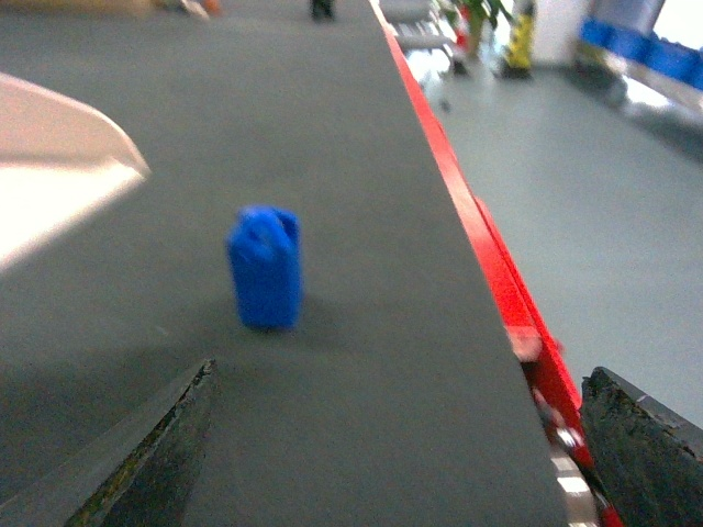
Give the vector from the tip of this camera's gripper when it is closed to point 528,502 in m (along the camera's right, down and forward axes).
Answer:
(0.094, 0.118, 0.164)

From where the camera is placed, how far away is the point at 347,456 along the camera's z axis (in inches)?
11.05

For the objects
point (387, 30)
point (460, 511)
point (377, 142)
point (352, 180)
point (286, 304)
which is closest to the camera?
point (460, 511)

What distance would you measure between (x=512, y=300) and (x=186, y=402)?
0.37 metres

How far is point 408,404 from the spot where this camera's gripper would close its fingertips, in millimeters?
223

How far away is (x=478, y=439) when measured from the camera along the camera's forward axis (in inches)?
11.55

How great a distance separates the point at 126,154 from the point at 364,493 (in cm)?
25.3

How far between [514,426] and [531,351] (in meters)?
0.08

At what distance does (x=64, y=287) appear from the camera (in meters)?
0.39

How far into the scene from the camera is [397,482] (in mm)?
270

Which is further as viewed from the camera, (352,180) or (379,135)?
(379,135)

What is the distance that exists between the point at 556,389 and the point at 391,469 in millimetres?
155

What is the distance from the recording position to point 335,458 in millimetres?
280

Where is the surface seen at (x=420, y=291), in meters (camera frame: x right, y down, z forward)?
(0.056, 0.018, 0.403)

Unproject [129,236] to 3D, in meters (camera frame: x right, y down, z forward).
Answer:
(-0.236, -0.036, 0.447)

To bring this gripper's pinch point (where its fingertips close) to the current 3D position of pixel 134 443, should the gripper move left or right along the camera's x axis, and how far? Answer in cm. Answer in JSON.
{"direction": "left", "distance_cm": 4.6}

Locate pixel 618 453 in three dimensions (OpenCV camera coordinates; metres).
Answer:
(0.051, 0.036, 0.086)

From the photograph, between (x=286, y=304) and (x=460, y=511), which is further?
(x=286, y=304)

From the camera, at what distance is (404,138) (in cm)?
69.3

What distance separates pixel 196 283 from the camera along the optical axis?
395 millimetres

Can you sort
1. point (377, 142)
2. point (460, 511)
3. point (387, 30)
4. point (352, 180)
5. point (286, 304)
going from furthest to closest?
1. point (387, 30)
2. point (377, 142)
3. point (352, 180)
4. point (286, 304)
5. point (460, 511)

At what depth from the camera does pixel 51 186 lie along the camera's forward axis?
25.3cm

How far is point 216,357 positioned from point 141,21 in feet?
4.18

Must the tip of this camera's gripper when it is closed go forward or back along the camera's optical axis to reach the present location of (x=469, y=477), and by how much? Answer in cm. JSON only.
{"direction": "forward", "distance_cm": 17.4}

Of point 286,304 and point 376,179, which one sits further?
point 376,179

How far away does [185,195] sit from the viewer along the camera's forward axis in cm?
51.9

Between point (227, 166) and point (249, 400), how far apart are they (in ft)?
1.24
